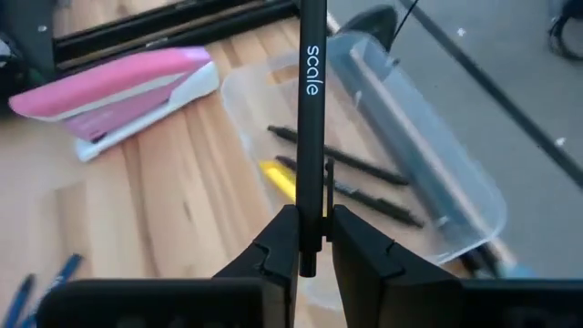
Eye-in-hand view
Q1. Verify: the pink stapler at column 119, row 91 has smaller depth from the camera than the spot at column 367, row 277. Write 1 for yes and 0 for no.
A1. 0

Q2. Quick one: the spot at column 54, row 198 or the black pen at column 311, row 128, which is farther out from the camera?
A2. The spot at column 54, row 198 is the more distant one.

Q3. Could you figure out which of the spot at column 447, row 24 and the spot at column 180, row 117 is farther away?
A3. The spot at column 447, row 24, by depth.

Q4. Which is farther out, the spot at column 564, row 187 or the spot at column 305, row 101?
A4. That would be the spot at column 564, row 187.

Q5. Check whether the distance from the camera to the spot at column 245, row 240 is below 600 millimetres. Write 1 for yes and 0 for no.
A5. 1

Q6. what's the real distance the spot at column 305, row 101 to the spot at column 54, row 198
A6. Looks like 306 millimetres.

